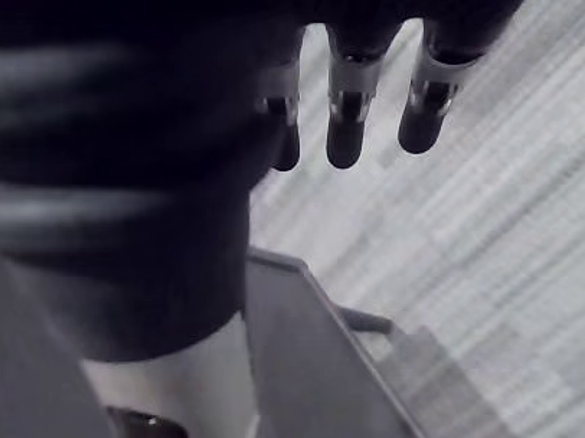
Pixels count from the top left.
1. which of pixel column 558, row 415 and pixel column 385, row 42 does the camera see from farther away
pixel column 558, row 415
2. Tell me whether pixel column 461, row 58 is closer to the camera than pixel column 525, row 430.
yes
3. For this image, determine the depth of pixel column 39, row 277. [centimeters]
5.9 cm
